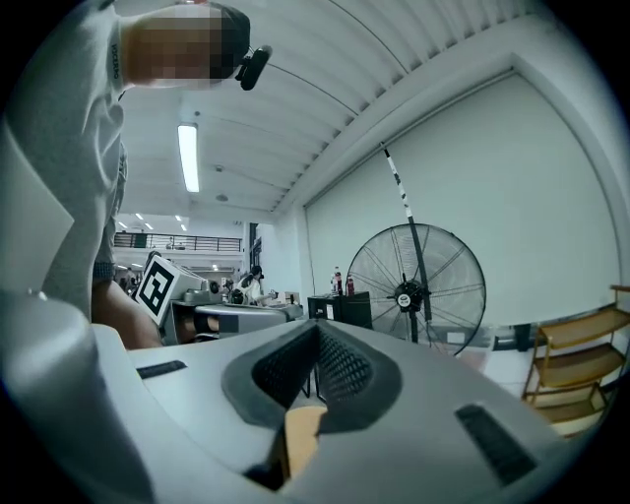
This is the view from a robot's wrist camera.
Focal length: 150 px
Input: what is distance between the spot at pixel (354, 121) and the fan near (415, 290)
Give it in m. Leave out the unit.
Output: 1.78
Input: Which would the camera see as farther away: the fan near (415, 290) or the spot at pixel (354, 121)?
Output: spot at pixel (354, 121)
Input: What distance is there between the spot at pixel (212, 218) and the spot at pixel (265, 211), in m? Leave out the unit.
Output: 1.18
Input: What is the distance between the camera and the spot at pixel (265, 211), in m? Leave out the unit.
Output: 3.31
